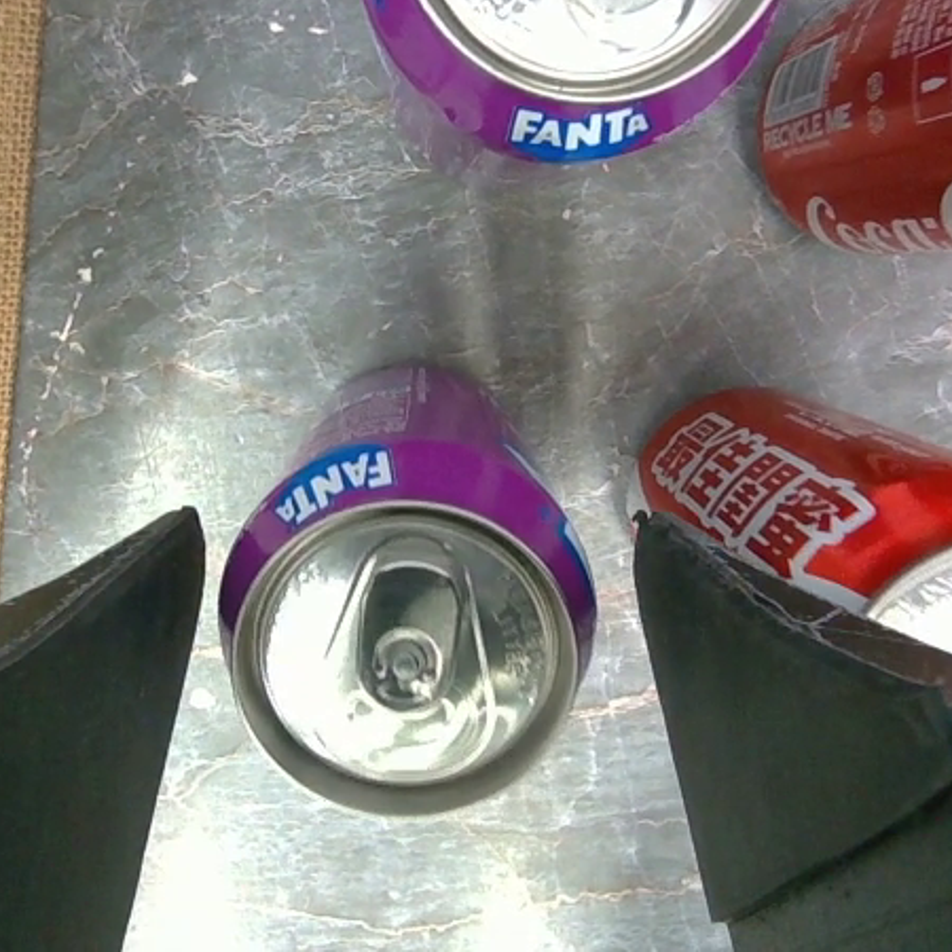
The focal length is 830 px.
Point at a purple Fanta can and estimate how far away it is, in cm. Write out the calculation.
Pixel: (411, 601)
Endpoints: (267, 498), (567, 712)
Size in pixels = sqrt((567 - 267)^2 + (712 - 498)^2) = 369 px
True size ≈ 5.7 cm
Distance = focal length * true size / size in pixels = 830 * 5.7 / 369 = 12.8 cm
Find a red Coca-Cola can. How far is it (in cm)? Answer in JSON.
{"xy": [931, 117], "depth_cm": 14.0}
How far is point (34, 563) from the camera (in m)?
0.243
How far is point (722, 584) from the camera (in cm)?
10.9
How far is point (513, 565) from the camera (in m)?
0.123
